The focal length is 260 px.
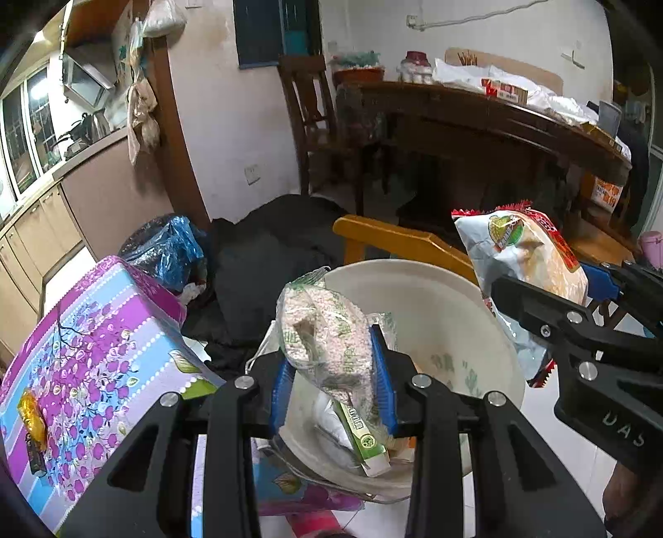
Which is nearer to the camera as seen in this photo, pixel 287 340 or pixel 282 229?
pixel 287 340

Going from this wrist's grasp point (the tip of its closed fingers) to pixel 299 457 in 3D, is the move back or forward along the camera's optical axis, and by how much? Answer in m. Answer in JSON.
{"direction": "forward", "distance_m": 0.027}

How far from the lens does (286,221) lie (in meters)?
1.127

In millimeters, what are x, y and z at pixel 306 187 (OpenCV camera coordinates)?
(-173, -547, 1538)

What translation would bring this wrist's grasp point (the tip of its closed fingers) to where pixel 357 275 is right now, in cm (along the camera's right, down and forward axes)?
(2.7, -3.3, 16.1)

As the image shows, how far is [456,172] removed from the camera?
2.820 feet

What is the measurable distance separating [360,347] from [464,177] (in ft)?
3.234

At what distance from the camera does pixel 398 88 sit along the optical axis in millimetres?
450

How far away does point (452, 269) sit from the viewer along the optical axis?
303 mm

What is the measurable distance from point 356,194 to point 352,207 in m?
0.144

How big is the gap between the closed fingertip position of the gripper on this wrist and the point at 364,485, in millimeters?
121

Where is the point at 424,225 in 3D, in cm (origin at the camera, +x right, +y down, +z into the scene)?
(37.9, -20.2, 100.2)

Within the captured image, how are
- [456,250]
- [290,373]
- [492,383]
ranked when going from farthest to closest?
[456,250], [492,383], [290,373]

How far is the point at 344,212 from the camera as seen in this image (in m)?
1.250

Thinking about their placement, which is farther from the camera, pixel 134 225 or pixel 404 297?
pixel 134 225

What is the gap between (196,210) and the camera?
1.031 metres

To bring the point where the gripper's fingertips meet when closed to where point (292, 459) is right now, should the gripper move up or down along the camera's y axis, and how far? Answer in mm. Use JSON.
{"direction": "down", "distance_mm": 117}

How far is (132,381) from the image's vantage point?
209mm

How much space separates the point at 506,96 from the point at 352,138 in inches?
40.81

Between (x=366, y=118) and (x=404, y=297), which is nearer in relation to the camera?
(x=404, y=297)

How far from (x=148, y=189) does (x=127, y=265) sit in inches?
33.24

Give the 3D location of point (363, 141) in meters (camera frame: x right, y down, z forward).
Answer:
(0.161, -0.725, 1.252)

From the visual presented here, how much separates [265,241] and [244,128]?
62.8 cm

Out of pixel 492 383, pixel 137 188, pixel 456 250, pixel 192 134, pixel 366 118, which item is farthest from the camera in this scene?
pixel 366 118

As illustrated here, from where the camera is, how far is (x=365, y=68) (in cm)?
118.3

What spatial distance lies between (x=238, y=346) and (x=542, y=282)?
839 mm

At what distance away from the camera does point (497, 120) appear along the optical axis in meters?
0.369
